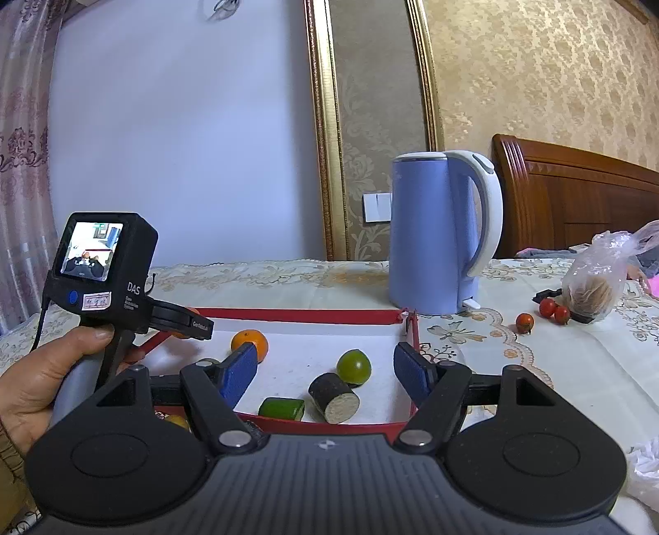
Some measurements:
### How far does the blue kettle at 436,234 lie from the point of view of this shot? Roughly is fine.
397 millimetres

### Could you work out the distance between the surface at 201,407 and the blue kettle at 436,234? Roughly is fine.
386 millimetres

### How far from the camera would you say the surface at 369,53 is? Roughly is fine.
805 millimetres

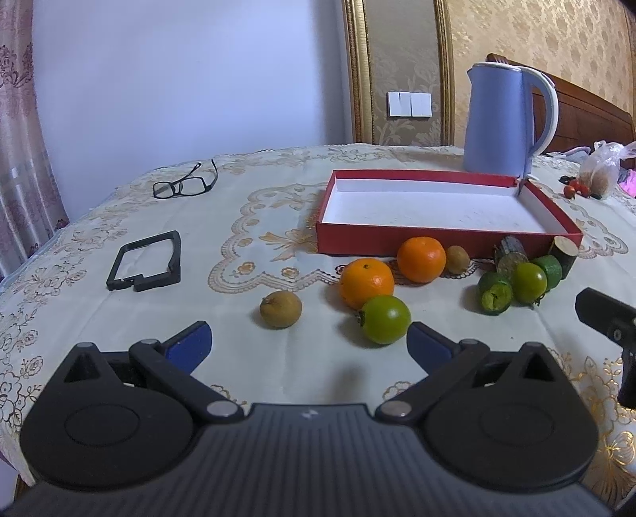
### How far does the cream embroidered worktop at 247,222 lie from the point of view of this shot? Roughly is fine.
382 millimetres

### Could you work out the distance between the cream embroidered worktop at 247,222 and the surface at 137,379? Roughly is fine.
311 millimetres

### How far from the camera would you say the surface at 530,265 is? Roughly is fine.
202 millimetres

